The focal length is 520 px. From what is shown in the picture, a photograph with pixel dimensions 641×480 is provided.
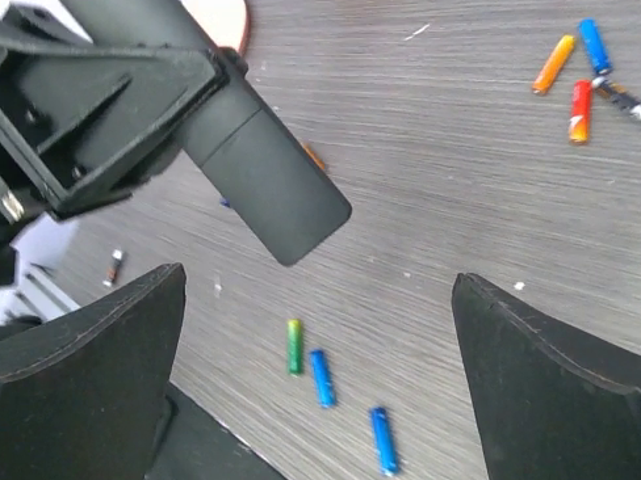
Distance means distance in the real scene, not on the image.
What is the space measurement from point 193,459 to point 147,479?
0.057m

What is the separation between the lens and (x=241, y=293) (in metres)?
0.469

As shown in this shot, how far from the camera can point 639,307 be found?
28.0 cm

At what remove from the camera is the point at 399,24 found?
447mm

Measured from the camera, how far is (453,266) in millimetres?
353

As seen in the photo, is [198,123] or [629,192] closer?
[198,123]

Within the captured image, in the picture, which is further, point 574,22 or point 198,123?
point 574,22

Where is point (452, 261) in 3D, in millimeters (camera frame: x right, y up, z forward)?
(91, -15, 354)

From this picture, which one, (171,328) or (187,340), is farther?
(187,340)

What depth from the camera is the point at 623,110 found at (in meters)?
0.314

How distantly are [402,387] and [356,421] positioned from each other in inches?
1.69

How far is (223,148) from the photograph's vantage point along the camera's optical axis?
0.203 metres

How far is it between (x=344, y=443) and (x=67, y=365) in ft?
1.012

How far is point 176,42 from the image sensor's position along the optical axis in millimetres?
198

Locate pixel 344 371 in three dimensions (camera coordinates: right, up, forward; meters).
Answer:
(0.018, -0.096, 0.380)

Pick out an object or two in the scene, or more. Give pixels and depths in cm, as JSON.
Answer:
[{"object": "remote control", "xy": [262, 169], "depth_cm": 20.3}]

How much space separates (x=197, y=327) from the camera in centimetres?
49.0

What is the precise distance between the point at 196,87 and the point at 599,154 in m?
0.253
